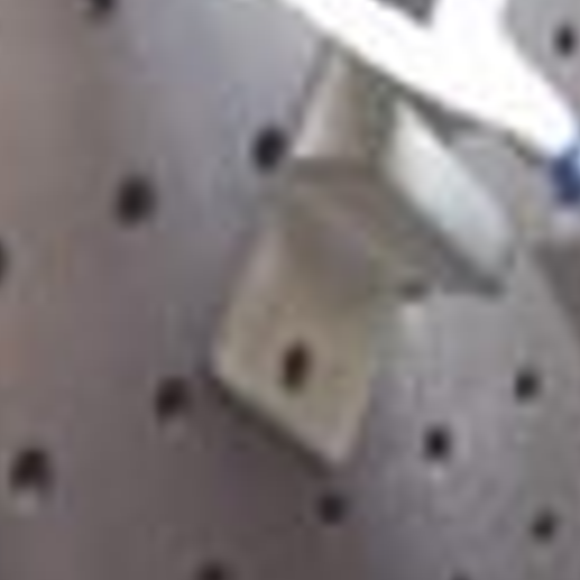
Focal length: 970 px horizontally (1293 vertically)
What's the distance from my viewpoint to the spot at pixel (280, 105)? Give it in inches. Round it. approximately 6 in
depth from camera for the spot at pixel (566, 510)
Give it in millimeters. approximately 199 mm
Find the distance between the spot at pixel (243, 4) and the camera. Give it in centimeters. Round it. approximately 15 cm
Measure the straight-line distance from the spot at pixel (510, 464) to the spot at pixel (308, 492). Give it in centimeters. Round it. approximately 5 cm
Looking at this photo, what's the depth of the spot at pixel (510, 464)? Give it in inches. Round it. approximately 7 in
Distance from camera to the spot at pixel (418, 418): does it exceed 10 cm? yes
